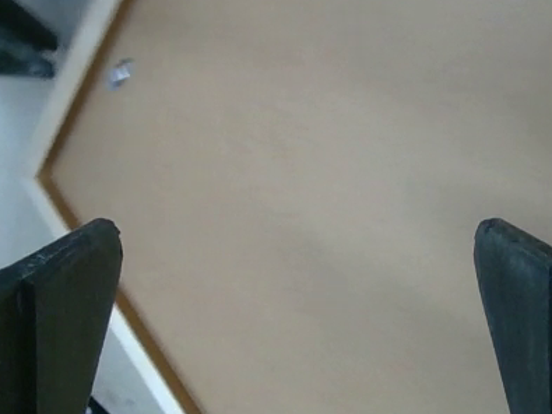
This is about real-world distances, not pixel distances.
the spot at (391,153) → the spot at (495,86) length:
4.6cm.
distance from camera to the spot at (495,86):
19.3cm.
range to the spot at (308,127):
24.3cm.
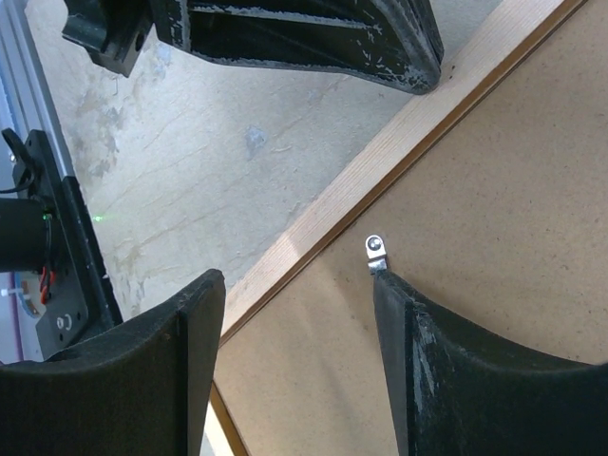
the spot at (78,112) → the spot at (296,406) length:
30.9cm.
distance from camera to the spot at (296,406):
19.0cm.
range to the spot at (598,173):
12.1cm.
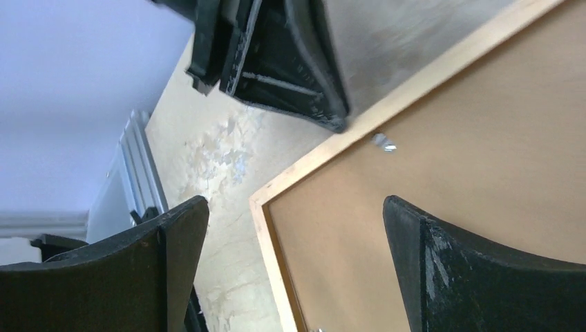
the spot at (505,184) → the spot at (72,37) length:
51.0cm.
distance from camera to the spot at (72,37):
39.6cm.
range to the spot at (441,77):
17.1cm.
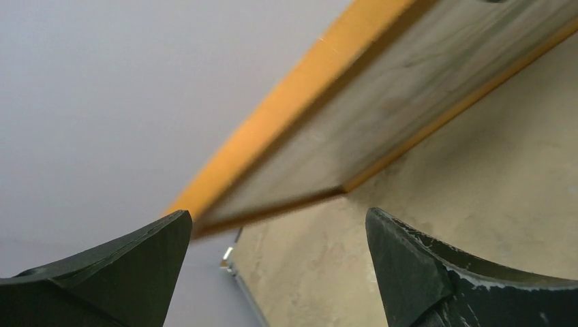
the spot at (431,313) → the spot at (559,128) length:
34.0cm.
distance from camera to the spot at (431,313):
8.2cm.
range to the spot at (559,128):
30.6cm.
